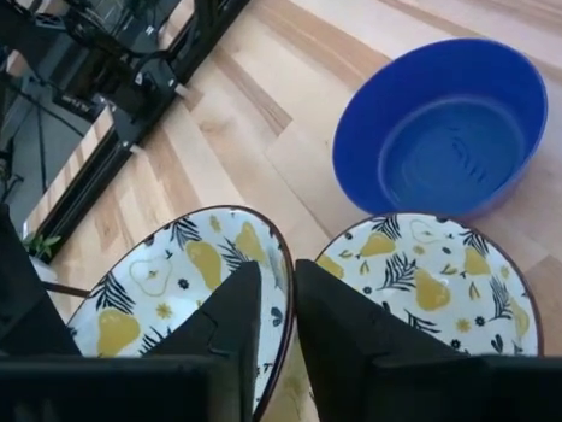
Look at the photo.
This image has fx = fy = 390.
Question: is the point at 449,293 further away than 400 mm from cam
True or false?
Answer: false

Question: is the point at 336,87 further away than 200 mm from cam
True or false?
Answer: true

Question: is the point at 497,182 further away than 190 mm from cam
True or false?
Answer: true

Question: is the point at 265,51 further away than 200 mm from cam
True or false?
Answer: true

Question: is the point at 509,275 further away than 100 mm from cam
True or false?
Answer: true

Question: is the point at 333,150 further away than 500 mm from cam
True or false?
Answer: false

